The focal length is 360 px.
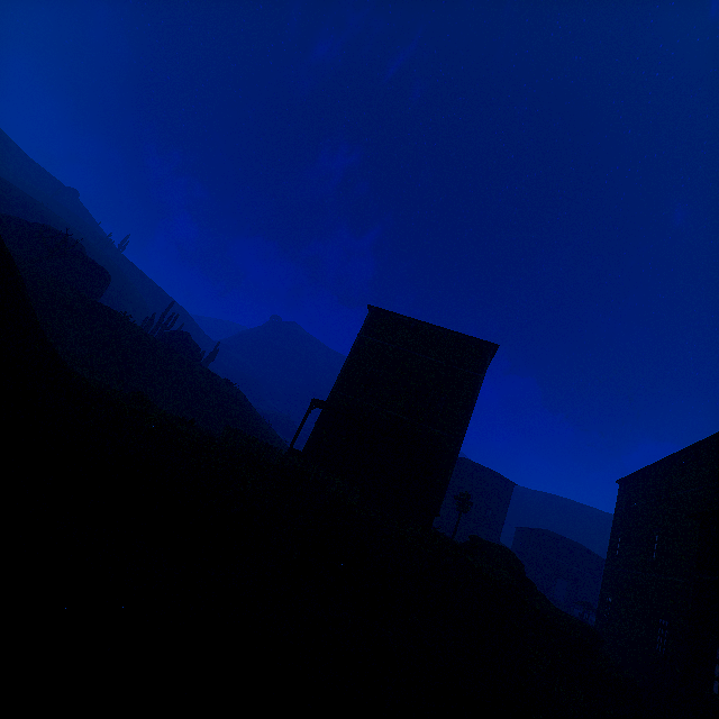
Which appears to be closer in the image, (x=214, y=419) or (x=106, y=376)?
(x=106, y=376)

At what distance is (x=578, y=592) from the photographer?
1564 inches

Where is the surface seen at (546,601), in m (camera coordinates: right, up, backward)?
(8.58, -11.10, -16.48)

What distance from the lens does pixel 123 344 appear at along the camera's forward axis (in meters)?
27.1

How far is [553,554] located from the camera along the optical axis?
4297 centimetres

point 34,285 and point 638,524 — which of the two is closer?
point 638,524

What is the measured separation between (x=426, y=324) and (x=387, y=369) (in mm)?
3794

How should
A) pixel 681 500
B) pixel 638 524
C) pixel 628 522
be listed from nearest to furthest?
pixel 681 500, pixel 638 524, pixel 628 522

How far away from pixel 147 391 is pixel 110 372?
3183 millimetres

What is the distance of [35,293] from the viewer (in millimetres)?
23406

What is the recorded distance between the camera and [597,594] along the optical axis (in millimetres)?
40906

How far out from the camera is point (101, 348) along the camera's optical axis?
25.4m

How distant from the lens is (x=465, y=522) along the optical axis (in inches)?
1690

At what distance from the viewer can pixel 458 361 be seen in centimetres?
2144

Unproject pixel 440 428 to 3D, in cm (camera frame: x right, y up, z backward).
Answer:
(454, -385, -2005)

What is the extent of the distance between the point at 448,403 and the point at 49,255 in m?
33.0

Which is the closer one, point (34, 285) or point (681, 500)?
point (681, 500)

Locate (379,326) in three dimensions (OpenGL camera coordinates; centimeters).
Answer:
(126, 213, -2308)

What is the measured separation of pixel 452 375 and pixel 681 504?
12.4 m

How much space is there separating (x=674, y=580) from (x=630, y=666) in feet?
19.1

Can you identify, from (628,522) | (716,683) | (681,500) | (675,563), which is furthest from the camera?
(628,522)

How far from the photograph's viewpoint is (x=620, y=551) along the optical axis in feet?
75.8

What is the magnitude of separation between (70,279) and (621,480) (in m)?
49.0
